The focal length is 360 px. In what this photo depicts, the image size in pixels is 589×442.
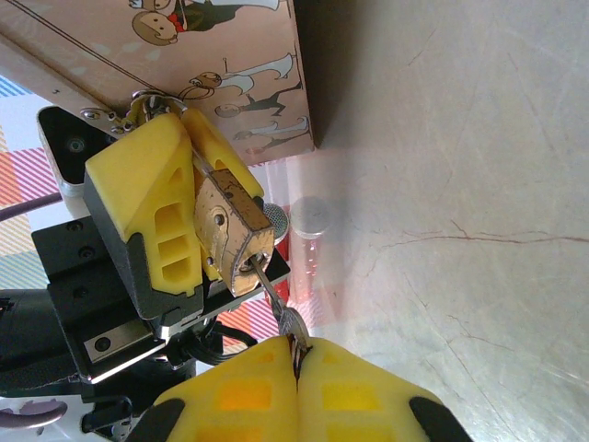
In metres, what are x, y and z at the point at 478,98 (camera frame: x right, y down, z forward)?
(0.043, -0.028, 0.082)

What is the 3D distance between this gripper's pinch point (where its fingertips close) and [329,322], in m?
0.214

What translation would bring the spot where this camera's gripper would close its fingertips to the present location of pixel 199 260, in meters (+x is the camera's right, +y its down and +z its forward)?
(-0.035, -0.021, 0.040)

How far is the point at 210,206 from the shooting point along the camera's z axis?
0.117 metres

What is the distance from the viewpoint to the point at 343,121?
17.8 cm

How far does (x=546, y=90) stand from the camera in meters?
0.065

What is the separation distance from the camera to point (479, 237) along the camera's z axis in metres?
0.091

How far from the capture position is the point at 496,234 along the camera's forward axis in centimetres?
8.4

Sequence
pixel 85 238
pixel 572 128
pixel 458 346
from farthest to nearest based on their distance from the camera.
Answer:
pixel 85 238
pixel 458 346
pixel 572 128

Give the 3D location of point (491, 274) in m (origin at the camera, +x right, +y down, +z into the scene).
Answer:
(0.050, 0.013, 0.088)

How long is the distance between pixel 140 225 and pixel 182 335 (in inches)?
3.74

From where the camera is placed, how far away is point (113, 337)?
0.147m

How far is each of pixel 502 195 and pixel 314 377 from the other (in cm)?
5.7

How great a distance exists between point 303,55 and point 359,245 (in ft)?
0.432

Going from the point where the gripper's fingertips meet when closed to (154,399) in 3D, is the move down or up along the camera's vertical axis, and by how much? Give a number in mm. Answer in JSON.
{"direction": "down", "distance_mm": 85}

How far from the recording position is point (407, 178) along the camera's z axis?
0.405 ft

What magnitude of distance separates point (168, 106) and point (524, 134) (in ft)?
0.371

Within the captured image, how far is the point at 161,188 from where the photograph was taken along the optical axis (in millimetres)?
110

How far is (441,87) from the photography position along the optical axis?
0.312 feet

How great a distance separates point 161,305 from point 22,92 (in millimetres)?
657

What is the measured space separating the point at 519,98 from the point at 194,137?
8.8cm

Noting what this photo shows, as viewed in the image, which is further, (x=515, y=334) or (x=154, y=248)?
(x=154, y=248)

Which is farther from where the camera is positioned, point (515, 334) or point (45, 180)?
point (45, 180)

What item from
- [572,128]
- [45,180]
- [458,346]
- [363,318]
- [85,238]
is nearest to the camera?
[572,128]

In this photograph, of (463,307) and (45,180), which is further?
(45,180)

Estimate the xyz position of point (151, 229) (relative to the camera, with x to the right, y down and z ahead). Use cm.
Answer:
(-4.4, 0.2, 11.3)

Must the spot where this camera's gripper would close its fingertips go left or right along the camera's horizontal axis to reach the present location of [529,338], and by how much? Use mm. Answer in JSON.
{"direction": "right", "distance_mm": 51}
